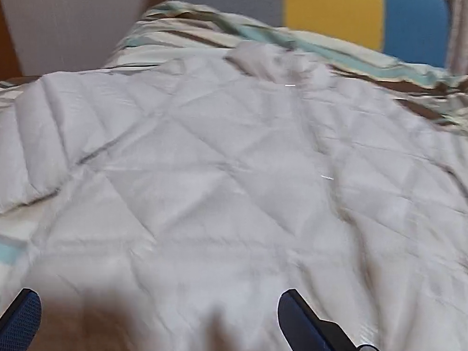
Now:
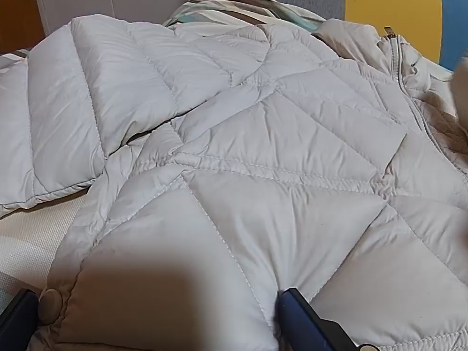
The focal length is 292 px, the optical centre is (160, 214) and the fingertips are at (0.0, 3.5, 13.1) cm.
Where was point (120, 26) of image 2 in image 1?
[75, 80]
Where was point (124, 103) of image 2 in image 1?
[78, 139]
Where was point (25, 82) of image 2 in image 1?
[15, 122]
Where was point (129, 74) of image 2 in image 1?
[81, 120]
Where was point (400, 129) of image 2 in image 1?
[266, 129]
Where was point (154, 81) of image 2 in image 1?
[95, 123]
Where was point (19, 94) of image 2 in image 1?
[13, 131]
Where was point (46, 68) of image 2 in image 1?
[30, 114]
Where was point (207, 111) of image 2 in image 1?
[125, 138]
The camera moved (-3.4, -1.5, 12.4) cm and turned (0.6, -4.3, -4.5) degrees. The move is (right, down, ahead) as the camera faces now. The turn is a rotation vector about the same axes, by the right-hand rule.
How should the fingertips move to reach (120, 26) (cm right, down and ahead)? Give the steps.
In image 1: (75, 80)
Lens distortion: too large to triangulate
Estimated depth ≈ 19.7 cm
Right of the camera ≈ -3.2 cm
Down from the camera ≈ -15.0 cm
Offset = (right, down, depth) - fingertips = (-3.2, -15.0, 19.7) - (0.0, 3.5, 13.1) = (-3.2, -18.5, 6.6) cm
Is that point where the fingertips would close? no
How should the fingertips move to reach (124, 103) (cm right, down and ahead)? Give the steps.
In image 1: (78, 139)
Lens distortion: small
With the camera's turn undone = (78, 139) rotated by (-0.6, 4.3, 4.5) degrees = (107, 138)
Disparity in y = 138 - 103 = 35 px
Pixels from centre = 138 - 214 = -76 px
Depth = (focal length · move down - pixels from centre · move ahead) / disparity = (292 · (-1.5) - (-76) · 12.4) / 35 = (-438 - (-942.4)) / 35 = 504.4 / 35 = 14.4 cm
Right of the camera ≈ -1.9 cm
Down from the camera ≈ -5.8 cm
Offset = (right, down, depth) - fingertips = (-1.9, -5.8, 14.4) - (0.0, 3.5, 13.1) = (-1.9, -9.3, 1.3) cm
Is that point where the fingertips would close? no
